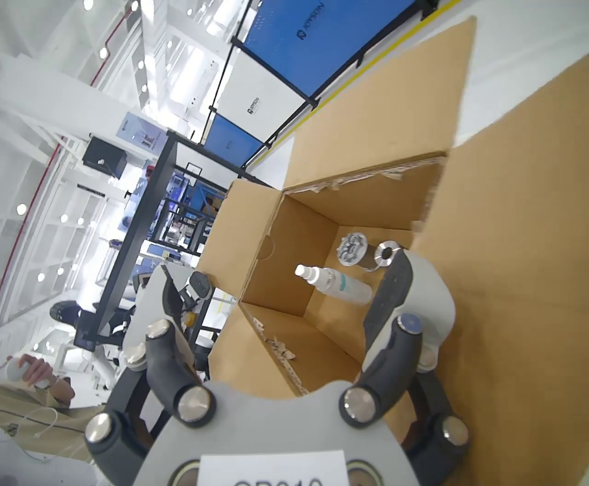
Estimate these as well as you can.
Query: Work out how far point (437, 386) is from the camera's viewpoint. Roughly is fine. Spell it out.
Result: Three inches.
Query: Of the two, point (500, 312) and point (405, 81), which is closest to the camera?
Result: Point (500, 312).
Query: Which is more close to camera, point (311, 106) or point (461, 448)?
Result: Point (461, 448).
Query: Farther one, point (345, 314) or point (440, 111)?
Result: Point (345, 314).
